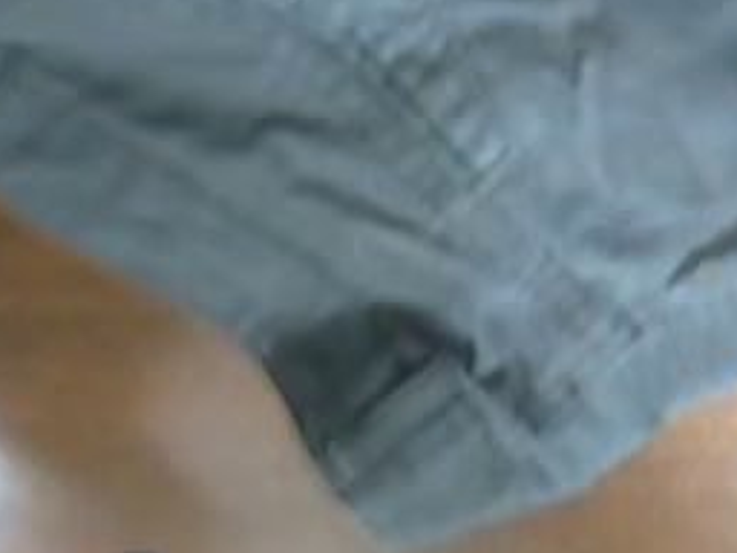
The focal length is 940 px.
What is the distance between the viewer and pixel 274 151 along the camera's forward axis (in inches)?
10.65

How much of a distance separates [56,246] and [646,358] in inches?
7.20

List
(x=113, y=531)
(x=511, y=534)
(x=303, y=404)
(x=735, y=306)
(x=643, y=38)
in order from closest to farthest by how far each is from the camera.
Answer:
(x=643, y=38) → (x=735, y=306) → (x=303, y=404) → (x=511, y=534) → (x=113, y=531)

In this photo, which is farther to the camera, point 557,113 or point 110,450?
point 110,450

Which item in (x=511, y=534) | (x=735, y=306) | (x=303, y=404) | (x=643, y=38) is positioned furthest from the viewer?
(x=511, y=534)

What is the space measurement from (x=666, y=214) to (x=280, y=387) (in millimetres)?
128

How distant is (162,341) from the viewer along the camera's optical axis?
1.028 ft

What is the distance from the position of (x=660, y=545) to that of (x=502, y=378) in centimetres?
9.4

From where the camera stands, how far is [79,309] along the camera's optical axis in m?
0.32

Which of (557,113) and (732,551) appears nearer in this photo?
(557,113)

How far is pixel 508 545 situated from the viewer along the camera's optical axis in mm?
322

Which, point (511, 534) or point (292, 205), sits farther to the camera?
point (511, 534)

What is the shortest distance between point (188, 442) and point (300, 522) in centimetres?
4.8

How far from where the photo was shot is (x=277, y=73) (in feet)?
0.85

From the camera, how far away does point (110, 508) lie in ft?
1.17

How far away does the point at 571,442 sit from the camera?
271mm

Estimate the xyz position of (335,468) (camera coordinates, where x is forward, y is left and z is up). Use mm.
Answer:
(273, 8, -55)

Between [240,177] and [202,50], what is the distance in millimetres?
37

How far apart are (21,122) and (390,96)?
4.29 inches

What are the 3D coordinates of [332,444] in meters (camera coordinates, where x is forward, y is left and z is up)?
(0.274, 0.009, -0.048)

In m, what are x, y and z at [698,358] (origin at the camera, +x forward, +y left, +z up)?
(0.265, -0.097, -0.024)

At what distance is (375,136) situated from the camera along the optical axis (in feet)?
0.85

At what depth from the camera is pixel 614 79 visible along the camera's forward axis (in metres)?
0.23
